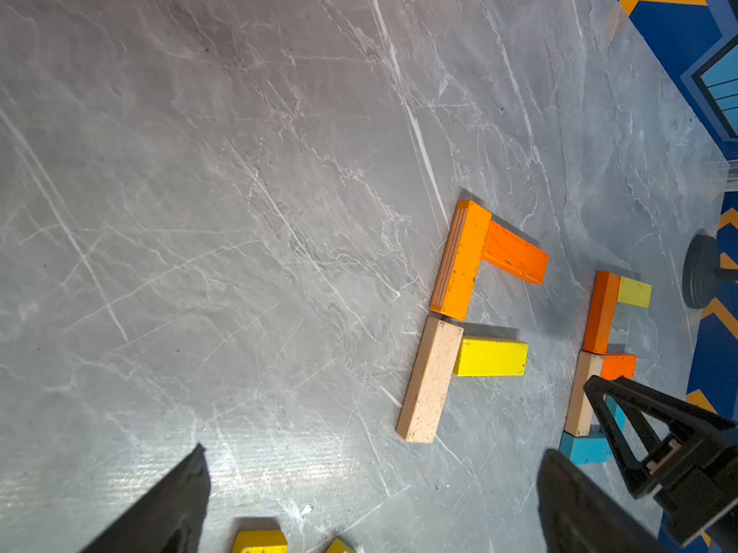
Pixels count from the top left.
**Work out how far the gripper fingertips are from the yellow plank near [487, 356]. Measure in cm. Leave out the unit.**
22.9

**Still short of the orange block near [469, 227] after the jaws advance 10 cm straight ahead?**
yes

**Quick one: lateral offset from the jaws to the orange block near [469, 227], in cm?**
right: 7.4

